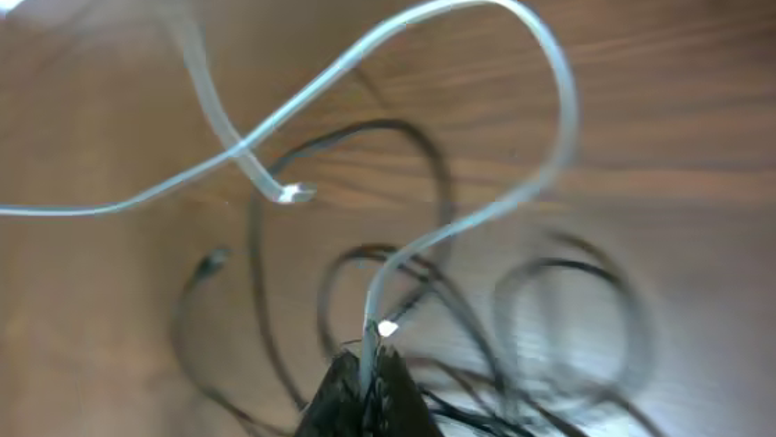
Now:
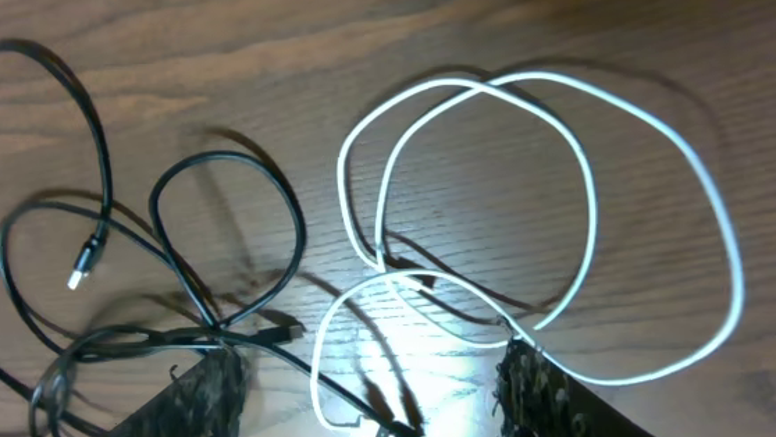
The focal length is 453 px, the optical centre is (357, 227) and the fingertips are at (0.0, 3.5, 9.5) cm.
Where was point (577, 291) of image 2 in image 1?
out of view
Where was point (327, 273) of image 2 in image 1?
[654, 411]
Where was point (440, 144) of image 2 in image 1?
out of view
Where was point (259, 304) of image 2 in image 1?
[559, 414]
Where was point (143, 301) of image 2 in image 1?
[436, 368]
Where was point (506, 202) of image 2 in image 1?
out of view
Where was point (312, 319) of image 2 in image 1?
out of view
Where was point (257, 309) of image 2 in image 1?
[556, 419]
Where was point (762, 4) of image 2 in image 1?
out of view
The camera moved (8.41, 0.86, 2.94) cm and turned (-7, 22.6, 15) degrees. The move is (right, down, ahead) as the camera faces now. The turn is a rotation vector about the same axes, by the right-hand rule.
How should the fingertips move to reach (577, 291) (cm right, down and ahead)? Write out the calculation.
Match in image 1: out of view, so can't triangulate
Estimated depth ≈ 22.0 cm
Right of the camera = (x - centre x) × depth / focal length = (577 - 357) × 22.0 / 453 = 10.7 cm
Down from the camera = (y - centre y) × depth / focal length = (291 - 227) × 22.0 / 453 = 3.1 cm
From the fingertips = (right, down, depth) - fingertips = (10.7, 3.1, 22.0) - (0.0, 3.5, 9.5) = (10.7, -0.4, 12.5) cm
If I closed now, would that point be between the fingertips? no
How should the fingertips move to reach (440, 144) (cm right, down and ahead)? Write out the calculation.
Match in image 1: out of view, so can't triangulate
Estimated depth ≈ 21.8 cm
Right of the camera = (x - centre x) × depth / focal length = (440 - 357) × 21.8 / 453 = 4.0 cm
Down from the camera = (y - centre y) × depth / focal length = (144 - 227) × 21.8 / 453 = -4.0 cm
From the fingertips = (right, down, depth) - fingertips = (4.0, -4.0, 21.8) - (0.0, 3.5, 9.5) = (4.0, -7.5, 12.3) cm
If I closed now, would that point be between the fingertips? no
